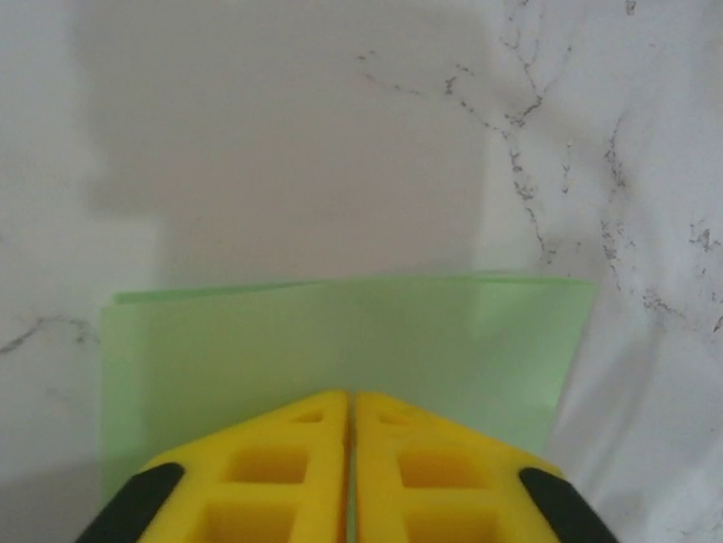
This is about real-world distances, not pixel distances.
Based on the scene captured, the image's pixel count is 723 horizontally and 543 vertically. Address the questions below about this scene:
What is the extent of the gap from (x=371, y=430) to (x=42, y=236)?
0.053 m

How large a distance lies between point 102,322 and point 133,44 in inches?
1.48

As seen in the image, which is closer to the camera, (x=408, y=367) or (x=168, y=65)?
(x=168, y=65)

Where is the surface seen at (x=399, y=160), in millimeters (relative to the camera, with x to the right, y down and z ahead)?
(7, -20, 88)

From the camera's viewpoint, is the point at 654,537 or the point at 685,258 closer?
the point at 685,258

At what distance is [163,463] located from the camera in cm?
6.4

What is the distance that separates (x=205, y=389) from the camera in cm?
7.7

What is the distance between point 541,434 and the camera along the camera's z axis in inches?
5.21

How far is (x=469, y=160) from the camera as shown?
0.097 m

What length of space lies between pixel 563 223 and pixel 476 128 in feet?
0.124

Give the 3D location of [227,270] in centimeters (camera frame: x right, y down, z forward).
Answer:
(-2.1, 0.0, 7.5)

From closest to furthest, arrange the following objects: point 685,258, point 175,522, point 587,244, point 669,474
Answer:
point 175,522, point 587,244, point 685,258, point 669,474

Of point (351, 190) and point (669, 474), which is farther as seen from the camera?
point (669, 474)

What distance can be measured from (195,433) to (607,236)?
0.364ft

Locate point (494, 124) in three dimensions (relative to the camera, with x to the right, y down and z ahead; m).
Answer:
(0.027, -0.030, 0.098)

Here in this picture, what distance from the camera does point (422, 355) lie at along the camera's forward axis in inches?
3.96

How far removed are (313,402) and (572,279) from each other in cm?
7.7

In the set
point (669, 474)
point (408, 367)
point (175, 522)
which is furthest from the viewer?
point (669, 474)

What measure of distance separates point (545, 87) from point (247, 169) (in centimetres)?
6.9

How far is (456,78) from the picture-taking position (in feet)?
0.298

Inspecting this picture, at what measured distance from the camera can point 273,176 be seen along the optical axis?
0.075m

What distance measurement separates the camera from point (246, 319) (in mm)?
77

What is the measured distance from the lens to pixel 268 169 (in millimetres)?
75
